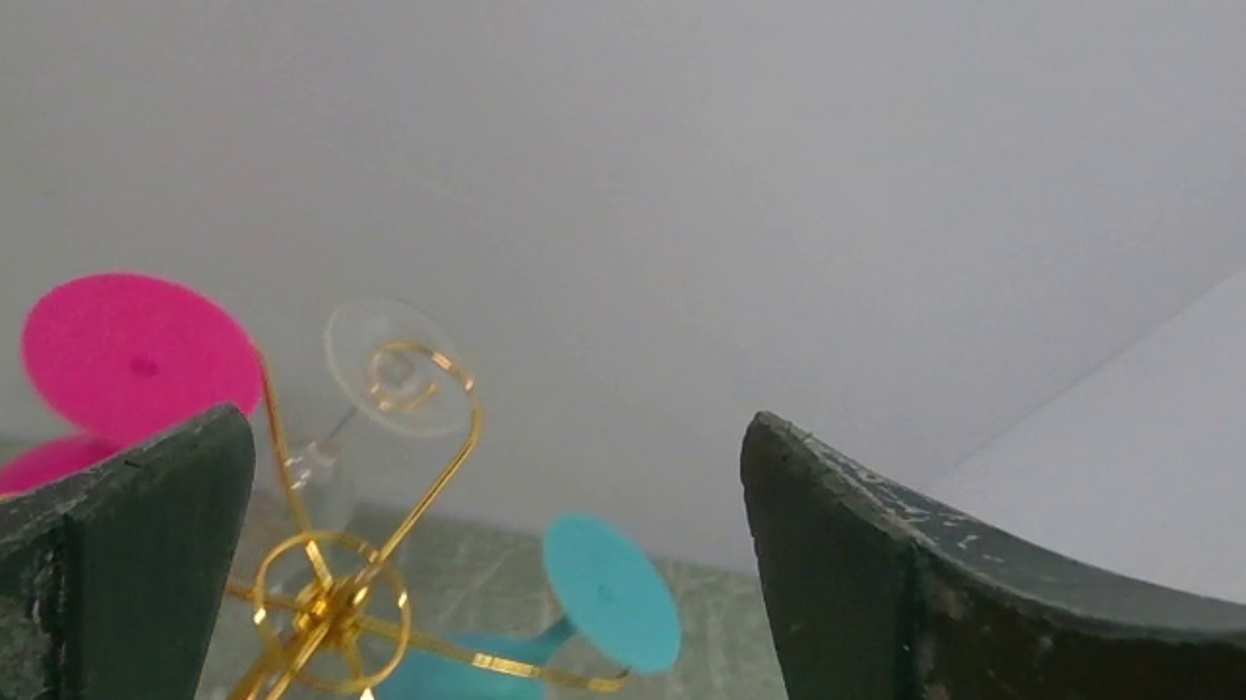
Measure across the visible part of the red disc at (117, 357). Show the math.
Physical size ≈ 6.8 cm
Endpoints: (32, 380), (240, 326)
Apparent size = sqrt((240 - 32)^2 + (380 - 326)^2) = 215 px
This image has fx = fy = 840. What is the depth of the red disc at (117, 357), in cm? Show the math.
Distance = focal length * physical size / apparent size = 840 * 6.8 / 215 = 26.6 cm
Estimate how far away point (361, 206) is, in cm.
52.8
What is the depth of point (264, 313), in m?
0.57
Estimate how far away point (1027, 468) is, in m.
0.83
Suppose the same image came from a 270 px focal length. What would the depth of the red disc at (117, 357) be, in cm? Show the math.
Distance = focal length * physical size / apparent size = 270 * 6.8 / 215 = 8.5 cm
